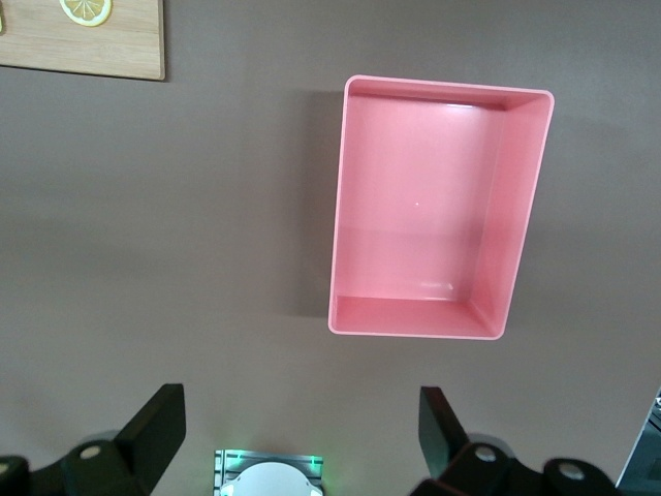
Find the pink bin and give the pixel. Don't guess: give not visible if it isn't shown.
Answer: (x=522, y=217)
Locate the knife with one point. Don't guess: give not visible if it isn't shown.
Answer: not visible
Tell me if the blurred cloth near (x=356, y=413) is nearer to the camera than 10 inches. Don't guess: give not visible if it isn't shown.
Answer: not visible
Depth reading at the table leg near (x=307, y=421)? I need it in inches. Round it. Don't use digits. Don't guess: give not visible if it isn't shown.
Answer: not visible
